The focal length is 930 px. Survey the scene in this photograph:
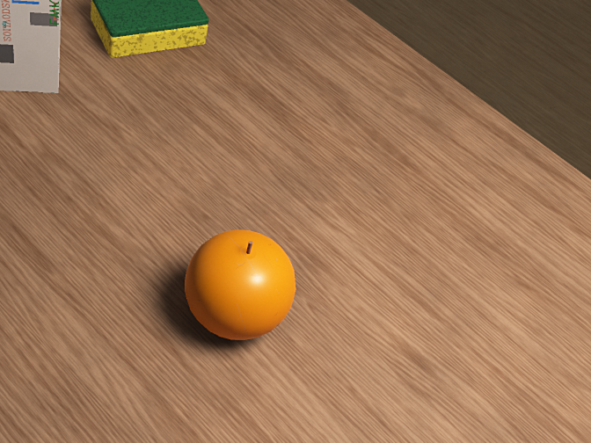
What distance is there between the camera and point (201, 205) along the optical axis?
0.684 meters

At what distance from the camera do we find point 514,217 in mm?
740

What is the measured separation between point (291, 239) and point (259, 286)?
116 mm

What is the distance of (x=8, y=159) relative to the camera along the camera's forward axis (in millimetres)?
676

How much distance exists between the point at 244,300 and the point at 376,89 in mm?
314

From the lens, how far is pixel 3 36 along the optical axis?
0.683m

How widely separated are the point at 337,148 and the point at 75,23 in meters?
0.254

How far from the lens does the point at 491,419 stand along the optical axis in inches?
23.99

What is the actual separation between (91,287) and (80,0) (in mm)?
318

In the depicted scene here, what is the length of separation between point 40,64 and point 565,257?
431mm

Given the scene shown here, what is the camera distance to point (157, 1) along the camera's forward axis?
790 mm

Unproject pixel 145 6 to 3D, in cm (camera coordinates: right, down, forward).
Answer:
(-12.7, -18.2, 78.2)

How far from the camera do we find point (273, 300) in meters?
0.573

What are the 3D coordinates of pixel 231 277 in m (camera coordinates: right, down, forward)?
(-0.039, 0.034, 0.566)

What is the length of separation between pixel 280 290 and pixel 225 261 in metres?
0.039

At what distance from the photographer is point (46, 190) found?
26.15 inches

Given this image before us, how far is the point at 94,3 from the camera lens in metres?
0.778

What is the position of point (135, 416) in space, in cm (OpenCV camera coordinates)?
(-9.7, 11.9, 56.0)
